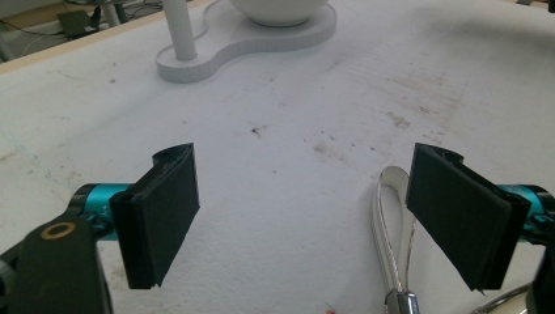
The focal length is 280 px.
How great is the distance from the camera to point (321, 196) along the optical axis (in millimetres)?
176

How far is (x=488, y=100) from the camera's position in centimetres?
25.4

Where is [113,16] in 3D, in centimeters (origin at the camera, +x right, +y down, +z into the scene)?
(-58.3, -50.1, 100.5)

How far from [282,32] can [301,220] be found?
9.26 inches

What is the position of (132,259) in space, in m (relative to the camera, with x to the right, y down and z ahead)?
(-0.036, 0.026, 0.071)

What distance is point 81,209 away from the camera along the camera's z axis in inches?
3.01

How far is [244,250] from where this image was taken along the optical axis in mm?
150

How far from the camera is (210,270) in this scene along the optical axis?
14.2 cm

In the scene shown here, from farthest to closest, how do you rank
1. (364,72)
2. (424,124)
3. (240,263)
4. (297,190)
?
1. (364,72)
2. (424,124)
3. (297,190)
4. (240,263)

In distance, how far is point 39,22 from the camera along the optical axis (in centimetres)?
181.1

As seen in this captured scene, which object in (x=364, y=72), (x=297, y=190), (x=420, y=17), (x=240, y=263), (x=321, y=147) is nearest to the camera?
(x=240, y=263)

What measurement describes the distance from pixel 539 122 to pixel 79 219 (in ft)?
1.033

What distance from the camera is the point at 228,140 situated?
0.210 m

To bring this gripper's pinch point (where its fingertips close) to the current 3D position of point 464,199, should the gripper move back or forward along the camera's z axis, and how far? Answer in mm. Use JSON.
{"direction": "back", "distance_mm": 34}

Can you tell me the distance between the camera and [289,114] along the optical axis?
0.769 ft

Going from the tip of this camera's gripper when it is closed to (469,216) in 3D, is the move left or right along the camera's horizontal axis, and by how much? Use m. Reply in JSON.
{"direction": "right", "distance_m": 0.042}

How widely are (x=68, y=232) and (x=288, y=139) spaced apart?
162 millimetres

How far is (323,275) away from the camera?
142 millimetres

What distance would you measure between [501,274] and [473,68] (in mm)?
295

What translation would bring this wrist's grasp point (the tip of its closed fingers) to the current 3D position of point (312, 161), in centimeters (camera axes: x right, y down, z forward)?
(1.4, -0.3, 8.4)

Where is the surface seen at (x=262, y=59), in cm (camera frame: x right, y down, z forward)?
(-1.5, -10.3, 30.2)

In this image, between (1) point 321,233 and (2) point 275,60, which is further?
(2) point 275,60

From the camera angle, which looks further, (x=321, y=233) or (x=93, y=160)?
(x=93, y=160)

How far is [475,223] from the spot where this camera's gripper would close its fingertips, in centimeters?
5.8

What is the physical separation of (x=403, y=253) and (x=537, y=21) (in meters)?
0.444

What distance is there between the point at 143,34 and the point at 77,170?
22.5cm

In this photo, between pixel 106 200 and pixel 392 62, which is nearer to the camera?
pixel 106 200
